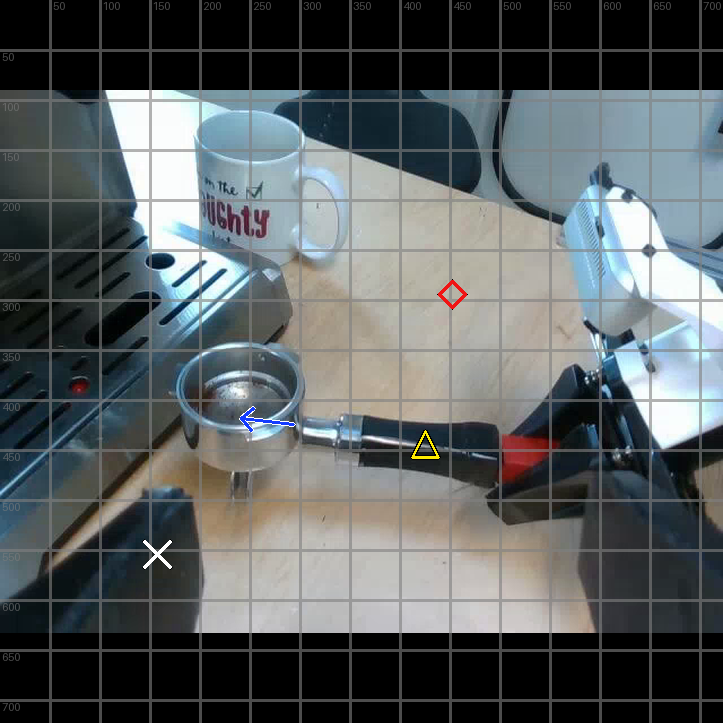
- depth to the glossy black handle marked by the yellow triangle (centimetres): 33.3
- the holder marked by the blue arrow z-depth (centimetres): 34.7
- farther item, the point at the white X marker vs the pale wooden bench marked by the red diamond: pale wooden bench marked by the red diamond
